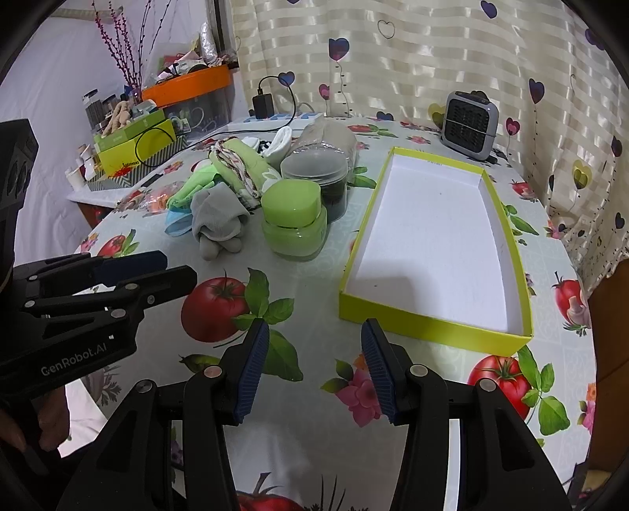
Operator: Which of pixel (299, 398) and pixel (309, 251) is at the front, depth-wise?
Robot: Pixel (299, 398).
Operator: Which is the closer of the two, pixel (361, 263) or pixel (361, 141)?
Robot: Pixel (361, 263).
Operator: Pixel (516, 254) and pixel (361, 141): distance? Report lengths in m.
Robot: 0.367 m.
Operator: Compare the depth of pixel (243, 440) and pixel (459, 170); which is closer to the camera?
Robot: Pixel (243, 440).
